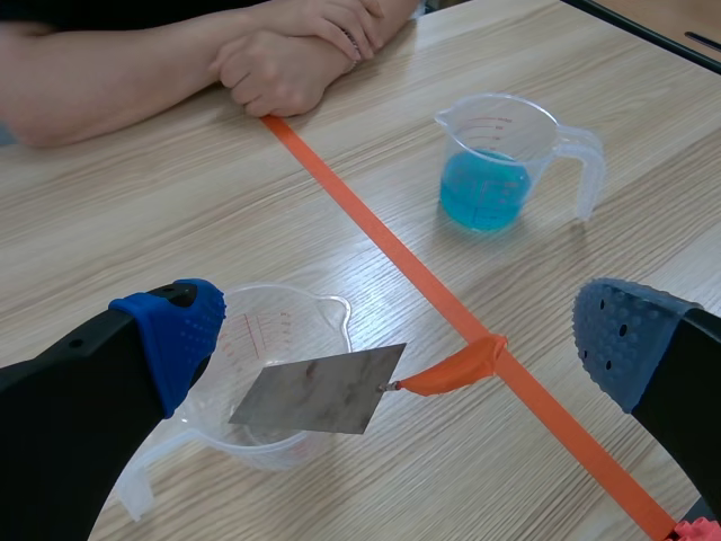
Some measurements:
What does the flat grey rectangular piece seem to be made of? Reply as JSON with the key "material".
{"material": "metal"}
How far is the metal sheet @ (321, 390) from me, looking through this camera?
About 9 in.
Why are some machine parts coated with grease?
Grease reduces friction and wear between parts that move against each other.
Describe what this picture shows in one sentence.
Two gripper fingers with blue tips reach over a wood-grain table holding two clear measuring cups, one with blue liquid in it, along with an orange strip attached to a grey metal plate, while a person rests their arms on the far side.
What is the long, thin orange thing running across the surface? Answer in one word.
Ribbon
